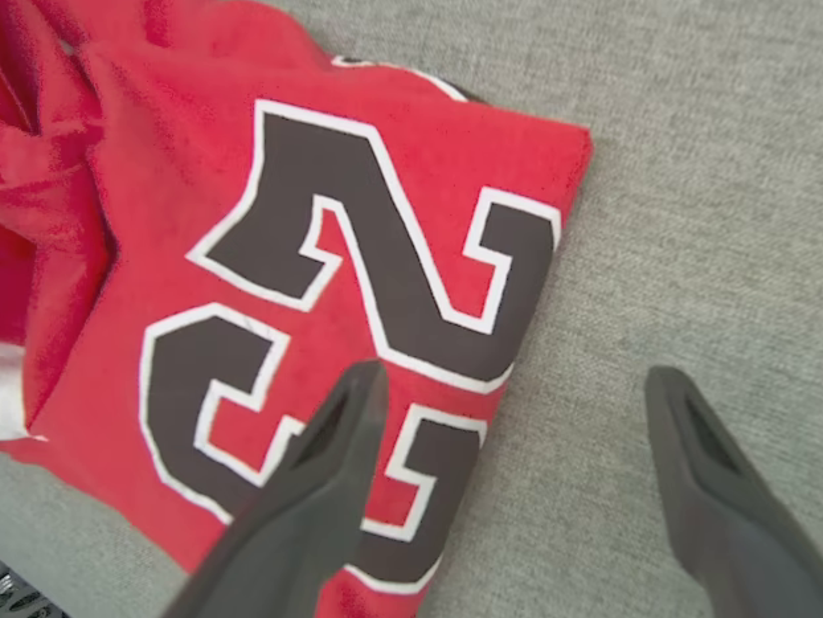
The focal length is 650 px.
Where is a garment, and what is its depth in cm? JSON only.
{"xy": [106, 167], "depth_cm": 15.7}
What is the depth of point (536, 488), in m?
0.153
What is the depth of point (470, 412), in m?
0.137
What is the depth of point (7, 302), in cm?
18.0
